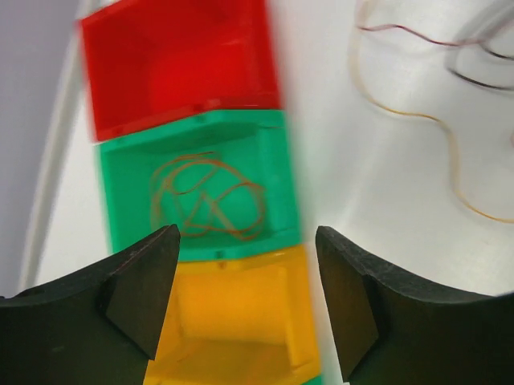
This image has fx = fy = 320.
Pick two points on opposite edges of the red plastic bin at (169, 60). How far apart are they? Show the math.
Real size ≈ 17.7 cm
Opposite edges: (87, 73), (270, 47)
Apparent size = √((270 - 87)² + (73 - 47)²) = 185 px
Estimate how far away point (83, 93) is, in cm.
40.8
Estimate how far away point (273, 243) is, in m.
0.265
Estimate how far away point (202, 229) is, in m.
0.348
